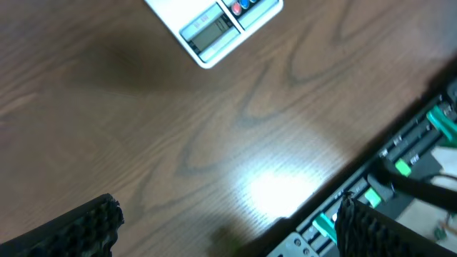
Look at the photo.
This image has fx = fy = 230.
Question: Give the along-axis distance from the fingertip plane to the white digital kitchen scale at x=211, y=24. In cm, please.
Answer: The remaining forward travel before the fingers are even with the white digital kitchen scale is 27.6 centimetres.

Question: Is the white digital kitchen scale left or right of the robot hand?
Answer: Horizontally, the white digital kitchen scale is offset from the gripper to the left.

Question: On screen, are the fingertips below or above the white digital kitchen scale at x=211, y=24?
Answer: In the picture, the fingertips are below the white digital kitchen scale at x=211, y=24.

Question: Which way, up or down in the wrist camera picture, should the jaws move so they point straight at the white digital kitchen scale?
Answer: In my own camera frame, to point at the white digital kitchen scale I have to go up.

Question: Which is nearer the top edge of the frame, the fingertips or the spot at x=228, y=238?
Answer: The fingertips are closer to the top edge than the spot at x=228, y=238.

